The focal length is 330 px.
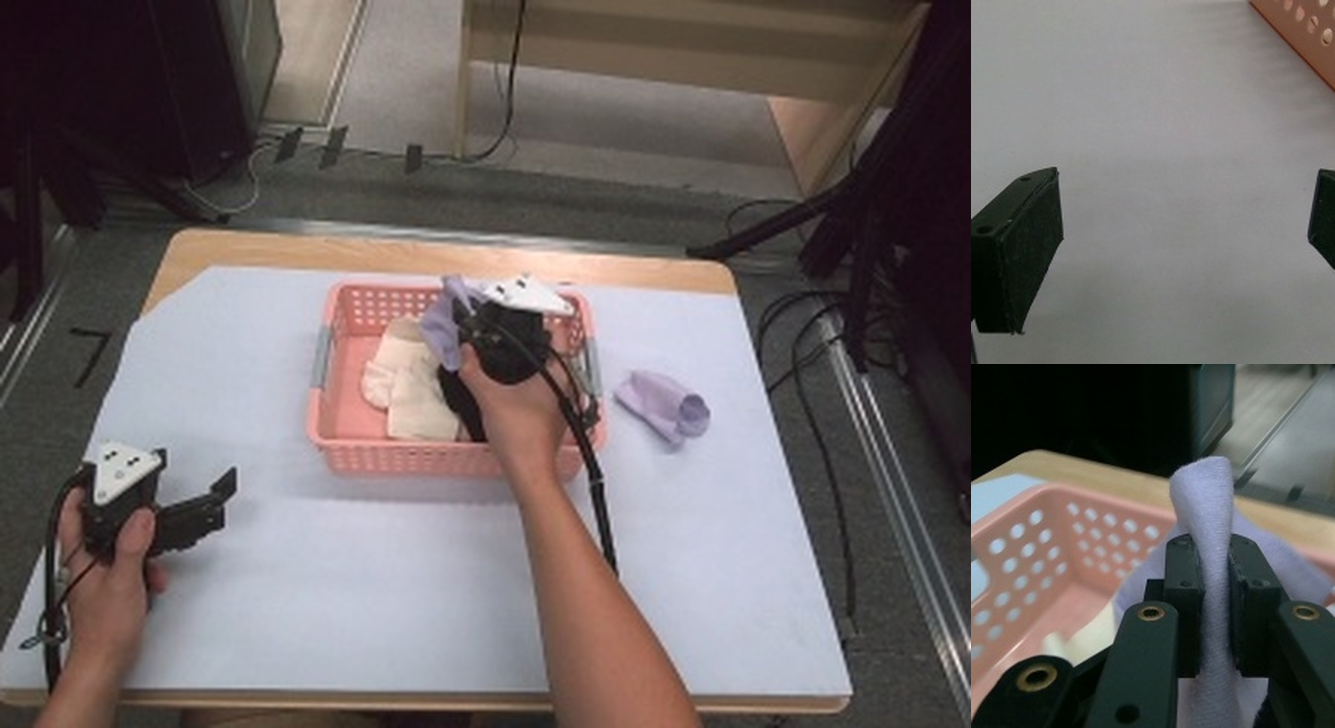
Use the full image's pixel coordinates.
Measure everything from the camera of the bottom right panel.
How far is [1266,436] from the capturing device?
1.90 meters

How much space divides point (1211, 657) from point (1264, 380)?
3.08m

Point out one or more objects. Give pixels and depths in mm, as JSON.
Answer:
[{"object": "lilac sock", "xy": [1206, 516], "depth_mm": 103}]

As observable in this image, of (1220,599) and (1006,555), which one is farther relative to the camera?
(1006,555)

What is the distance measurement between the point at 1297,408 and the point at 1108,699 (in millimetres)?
2517

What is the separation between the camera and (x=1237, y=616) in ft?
0.26

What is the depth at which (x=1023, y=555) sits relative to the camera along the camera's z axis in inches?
8.59

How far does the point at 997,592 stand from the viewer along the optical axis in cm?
20.8

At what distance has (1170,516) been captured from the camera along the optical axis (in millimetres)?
182

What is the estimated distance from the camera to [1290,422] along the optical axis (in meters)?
2.01

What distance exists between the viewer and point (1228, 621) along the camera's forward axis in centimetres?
8.6

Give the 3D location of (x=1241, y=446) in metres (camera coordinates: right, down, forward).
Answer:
(0.504, -0.563, 1.828)

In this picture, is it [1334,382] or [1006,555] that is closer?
[1006,555]

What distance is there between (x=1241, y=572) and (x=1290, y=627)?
2.0cm

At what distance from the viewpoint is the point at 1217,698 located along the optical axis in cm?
8.5

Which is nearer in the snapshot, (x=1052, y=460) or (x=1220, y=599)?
(x=1220, y=599)

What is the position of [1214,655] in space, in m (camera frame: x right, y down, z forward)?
(0.016, 0.029, 0.085)

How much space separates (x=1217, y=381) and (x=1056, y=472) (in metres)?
1.40
